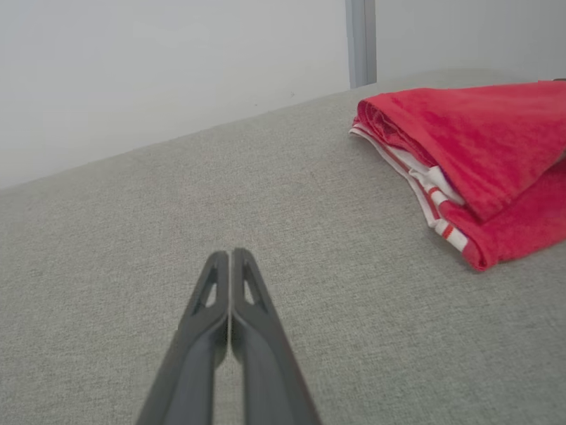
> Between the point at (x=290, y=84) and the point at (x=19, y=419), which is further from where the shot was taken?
the point at (x=290, y=84)
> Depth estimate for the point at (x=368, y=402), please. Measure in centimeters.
17.3 cm
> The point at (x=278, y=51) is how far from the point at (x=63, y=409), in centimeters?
57.5 cm
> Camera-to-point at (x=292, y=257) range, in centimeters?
23.4 cm
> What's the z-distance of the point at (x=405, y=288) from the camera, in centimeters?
21.1 cm
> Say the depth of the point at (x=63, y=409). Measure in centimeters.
18.0 cm
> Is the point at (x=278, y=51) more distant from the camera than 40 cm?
yes
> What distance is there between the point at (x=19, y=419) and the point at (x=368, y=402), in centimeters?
19.1 cm
